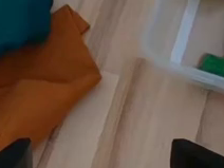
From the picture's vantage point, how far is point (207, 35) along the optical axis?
0.39 m

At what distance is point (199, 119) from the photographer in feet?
1.19

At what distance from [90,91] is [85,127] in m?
0.04

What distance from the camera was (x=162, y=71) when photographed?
38.1 centimetres

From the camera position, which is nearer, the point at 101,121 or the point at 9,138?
the point at 9,138

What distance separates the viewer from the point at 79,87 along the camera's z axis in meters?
0.36

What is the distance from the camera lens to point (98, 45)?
39.5 cm

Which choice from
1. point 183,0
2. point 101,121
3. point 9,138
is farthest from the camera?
point 183,0

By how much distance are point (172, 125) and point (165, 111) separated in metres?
0.02

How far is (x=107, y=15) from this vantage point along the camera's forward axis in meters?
0.41

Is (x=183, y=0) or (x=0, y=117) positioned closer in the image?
(x=0, y=117)

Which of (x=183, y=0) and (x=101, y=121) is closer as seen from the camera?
(x=101, y=121)

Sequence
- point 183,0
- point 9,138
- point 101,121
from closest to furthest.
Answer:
point 9,138, point 101,121, point 183,0

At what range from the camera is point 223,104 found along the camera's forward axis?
1.204 feet

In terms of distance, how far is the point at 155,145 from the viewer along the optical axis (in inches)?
14.06

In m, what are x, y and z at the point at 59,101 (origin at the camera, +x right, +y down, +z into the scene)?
(-0.054, 0.019, 0.348)

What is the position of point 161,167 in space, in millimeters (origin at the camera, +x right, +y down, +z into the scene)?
(49, 85, 350)

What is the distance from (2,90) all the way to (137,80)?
0.486ft

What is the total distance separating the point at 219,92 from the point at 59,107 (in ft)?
0.55

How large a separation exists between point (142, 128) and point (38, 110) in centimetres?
11.0

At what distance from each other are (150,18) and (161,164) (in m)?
0.15

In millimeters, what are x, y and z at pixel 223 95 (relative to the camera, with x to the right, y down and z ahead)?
(114, 13, 370)

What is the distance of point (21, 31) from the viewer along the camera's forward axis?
347 millimetres
